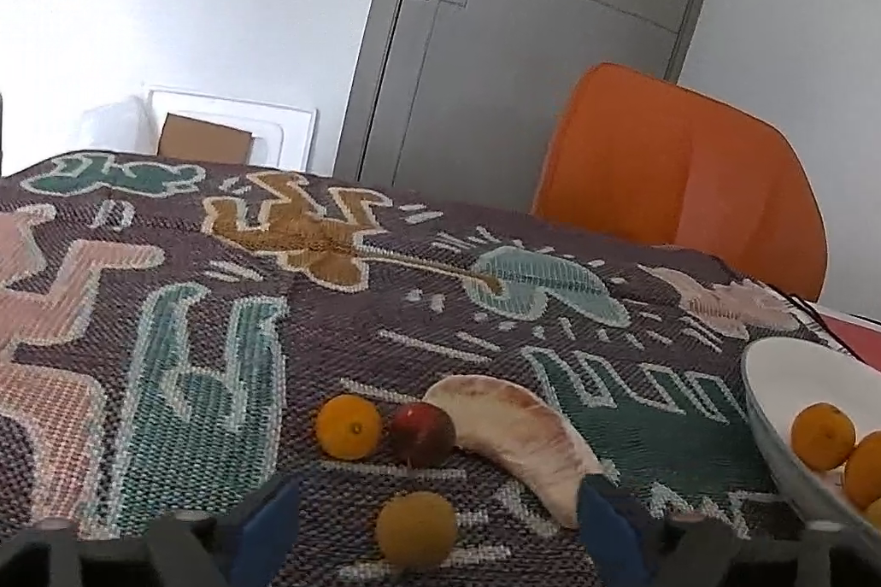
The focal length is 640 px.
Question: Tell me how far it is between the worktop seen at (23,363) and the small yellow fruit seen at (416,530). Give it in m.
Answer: My estimate is 0.172 m.

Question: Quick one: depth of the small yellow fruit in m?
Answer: About 0.191 m.

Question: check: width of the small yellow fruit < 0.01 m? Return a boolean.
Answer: False

